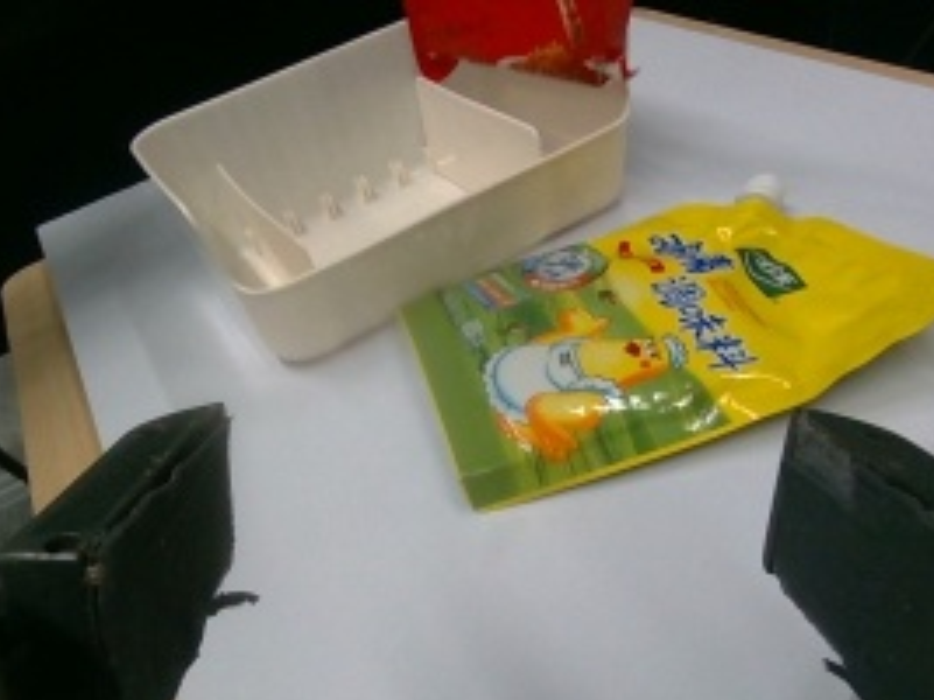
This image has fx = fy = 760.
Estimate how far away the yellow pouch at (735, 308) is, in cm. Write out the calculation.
True size ≈ 19.6 cm
Opposite edges: (440, 407), (908, 251)
Apparent size = √((908 − 440)² + (407 − 251)²) = 493 px
Depth = focal length × true size / apparent size = 760 × 19.6 / 493 = 30.2 cm
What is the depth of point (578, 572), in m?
0.256
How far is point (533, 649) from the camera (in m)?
0.239
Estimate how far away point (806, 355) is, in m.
0.286
